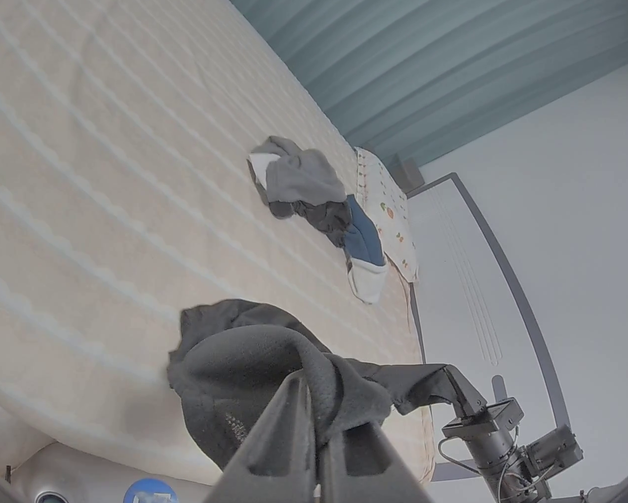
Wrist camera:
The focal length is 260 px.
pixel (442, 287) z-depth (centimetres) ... 103.3
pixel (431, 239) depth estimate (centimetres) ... 123.1
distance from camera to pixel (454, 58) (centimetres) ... 117.6
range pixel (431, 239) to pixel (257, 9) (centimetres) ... 161.3
